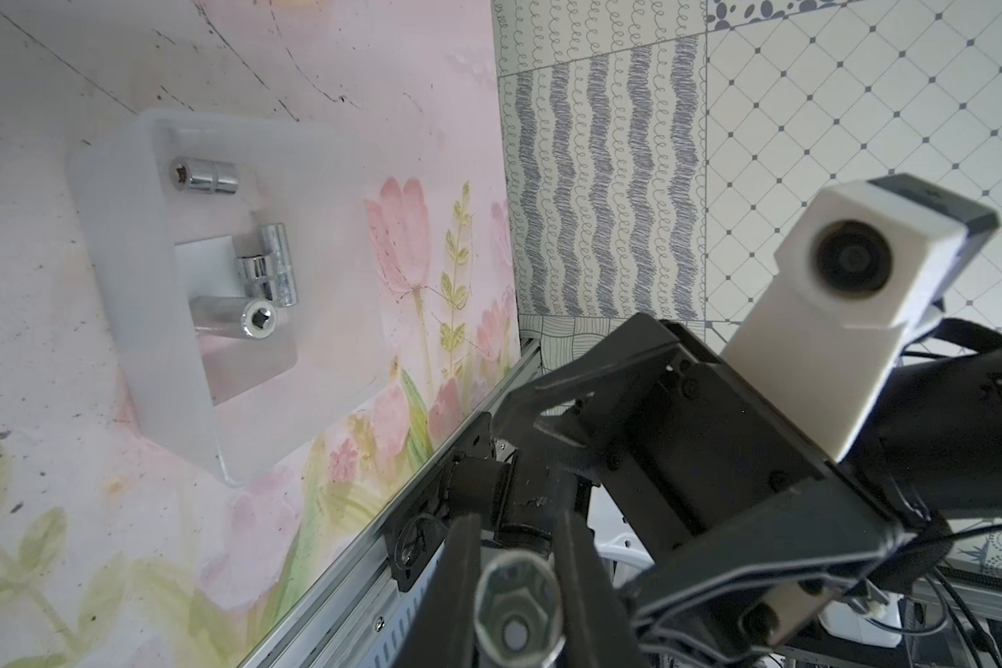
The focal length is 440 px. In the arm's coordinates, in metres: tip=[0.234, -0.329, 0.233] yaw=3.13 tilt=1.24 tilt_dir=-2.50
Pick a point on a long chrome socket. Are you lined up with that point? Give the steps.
Long chrome socket: pixel (517, 616)
Going straight down, the gripper lands at: (30, 457)
Gap right in the picture ≈ -0.025 m (measured in the arm's xy plane; from this camera angle, the point appears right of the landing spot)
Gap up in the picture ≈ 0.000 m
Picture right, in the arm's axes = (cos(yaw), sin(yaw)) = (cos(3.13), sin(3.13)) = (-1.000, 0.012)
Picture up, in the arm's axes = (-sin(yaw), cos(yaw)) = (-0.012, -1.000)
Move = gap right × picture right + gap up × picture up = -0.025 × (-1.000, 0.012) + 0.000 × (-0.012, -1.000) = (0.025, 0.000) m
Goal = tip + move = (0.234, -0.329) + (0.025, 0.000) = (0.259, -0.329) m
Length of the move = √(0.025² + 0.000²) = 0.025 m
Lined up (within 0.02 m)? 0.025 ≥ 0.02, so no
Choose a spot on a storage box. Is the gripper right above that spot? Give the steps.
Storage box: pixel (128, 293)
Going straight down, the gripper lands at: (30, 457)
Gap right in the picture ≈ 0.010 m
Gap up in the picture ≈ 0.064 m
Picture right, in the arm's axes = (cos(yaw), sin(yaw)) = (cos(3.13), sin(3.13)) = (-1.000, 0.012)
Picture up, in the arm's axes = (-sin(yaw), cos(yaw)) = (-0.012, -1.000)
Move = gap right × picture right + gap up × picture up = 0.010 × (-1.000, 0.012) + 0.064 × (-0.012, -1.000) = (-0.011, -0.064) m
Goal = tip + move = (0.234, -0.329) + (-0.011, -0.064) = (0.223, -0.393) m
Length of the move = √((-0.011)² + (-0.064)²) = 0.065 m
Lined up (within 0.02 m)? 0.065 ≥ 0.02, so no
